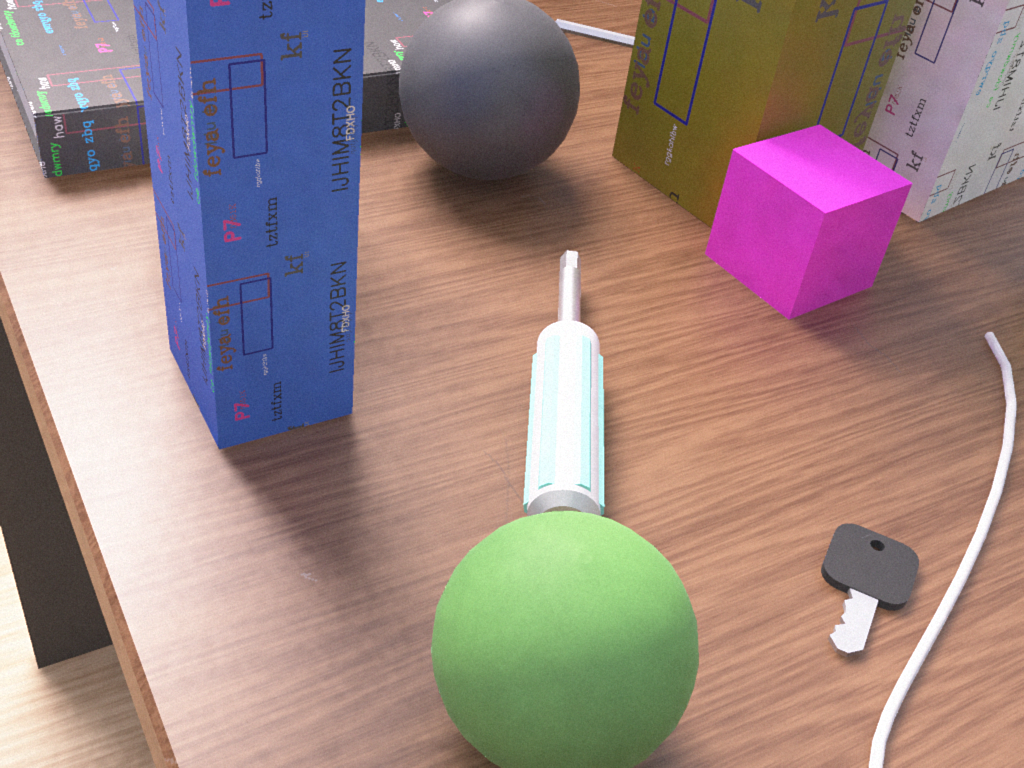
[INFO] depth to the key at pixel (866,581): 30.3 cm.
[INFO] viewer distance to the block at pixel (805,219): 37.3 cm.
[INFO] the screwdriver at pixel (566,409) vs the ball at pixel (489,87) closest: The screwdriver.
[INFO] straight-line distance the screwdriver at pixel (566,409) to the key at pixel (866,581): 9.1 cm.
